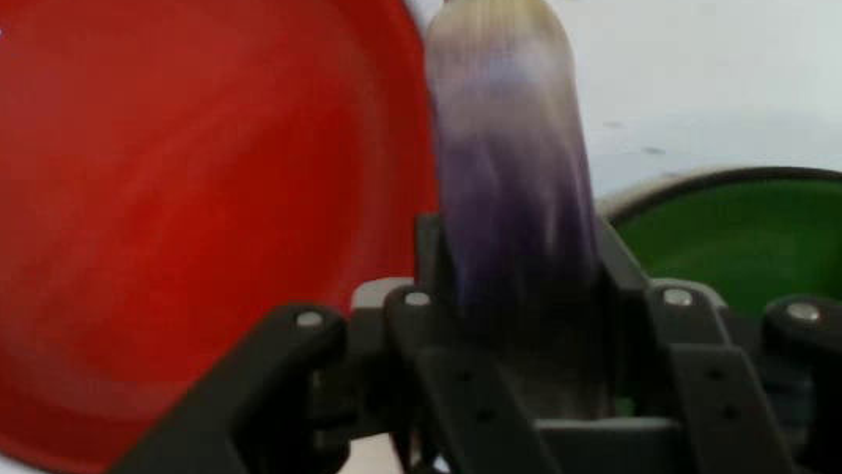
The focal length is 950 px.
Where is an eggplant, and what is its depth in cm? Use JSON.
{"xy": [509, 148], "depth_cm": 14.8}
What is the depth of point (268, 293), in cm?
37.3
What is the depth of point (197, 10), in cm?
39.9
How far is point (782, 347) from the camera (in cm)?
13.5
